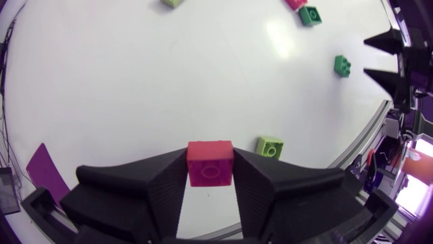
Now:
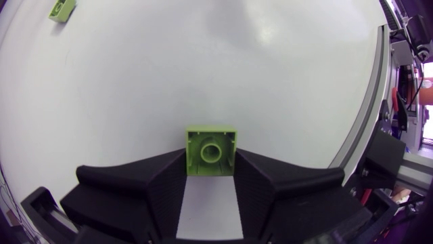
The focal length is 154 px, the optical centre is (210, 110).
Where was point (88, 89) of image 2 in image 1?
[194, 83]
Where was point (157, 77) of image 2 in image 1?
[250, 99]
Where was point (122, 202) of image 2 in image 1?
on the gripper
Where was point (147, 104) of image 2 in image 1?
[239, 113]
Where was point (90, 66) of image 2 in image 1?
[201, 66]
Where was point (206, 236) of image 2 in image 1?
[230, 205]
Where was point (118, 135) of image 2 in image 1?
[211, 125]
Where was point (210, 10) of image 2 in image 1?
[289, 68]
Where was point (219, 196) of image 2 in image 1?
hidden
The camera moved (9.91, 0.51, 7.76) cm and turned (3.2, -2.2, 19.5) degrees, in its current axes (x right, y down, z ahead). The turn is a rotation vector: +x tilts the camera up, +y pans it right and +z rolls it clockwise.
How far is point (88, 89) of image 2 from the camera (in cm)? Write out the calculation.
Match in image 1: (194, 83)
Lens distortion: too large to triangulate
Depth by eye ≈ 11.5 cm
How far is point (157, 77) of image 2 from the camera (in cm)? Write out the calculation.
Match in image 1: (250, 99)
Lens distortion: small
Without the rotation = (250, 99) rotated by (-3.2, 2.2, -19.5) degrees = (251, 94)
Shift in x = 251 − 157 = 94 px
Pixels from centre = 251 − 210 = 41 px
Depth = (focal length × move right − pixels from centre × move ahead) ÷ shift = (154 × 9.91 − 41 × 7.76) ÷ 94 = (1526.14 − 318.16) ÷ 94 = 1207.98 ÷ 94 = 12.9 cm
